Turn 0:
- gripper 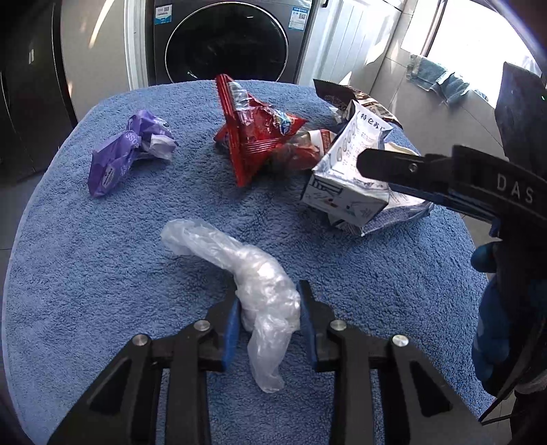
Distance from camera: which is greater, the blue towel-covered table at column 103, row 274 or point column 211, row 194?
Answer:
Point column 211, row 194
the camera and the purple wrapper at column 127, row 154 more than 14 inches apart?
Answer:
No
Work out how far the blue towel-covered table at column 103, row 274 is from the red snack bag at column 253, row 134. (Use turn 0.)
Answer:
5.9 inches
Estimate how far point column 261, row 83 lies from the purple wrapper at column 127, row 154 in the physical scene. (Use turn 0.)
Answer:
11.4 inches
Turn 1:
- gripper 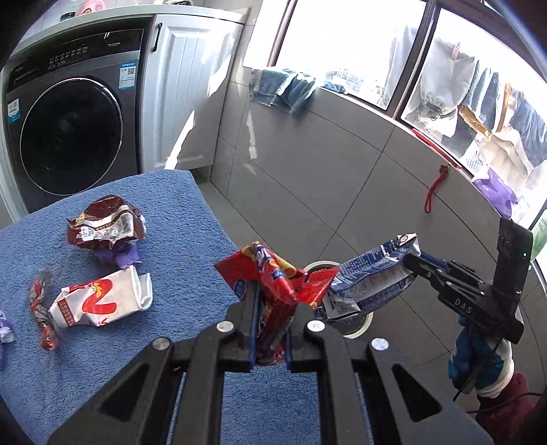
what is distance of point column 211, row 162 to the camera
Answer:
43.0 inches
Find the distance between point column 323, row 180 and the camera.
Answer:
25.0 inches
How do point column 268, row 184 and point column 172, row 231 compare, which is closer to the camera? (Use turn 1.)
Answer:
Point column 172, row 231
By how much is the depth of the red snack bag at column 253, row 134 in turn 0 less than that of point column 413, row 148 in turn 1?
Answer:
10.0 inches
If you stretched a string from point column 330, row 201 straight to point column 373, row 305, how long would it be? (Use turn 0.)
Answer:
3.2 inches
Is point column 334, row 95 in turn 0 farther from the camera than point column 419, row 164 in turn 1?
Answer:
No
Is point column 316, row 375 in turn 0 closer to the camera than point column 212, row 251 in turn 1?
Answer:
Yes
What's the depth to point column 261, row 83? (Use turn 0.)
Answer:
12.4 inches
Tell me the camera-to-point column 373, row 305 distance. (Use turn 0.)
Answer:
5.2 inches
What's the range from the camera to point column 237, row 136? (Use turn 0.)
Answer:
5.4 inches
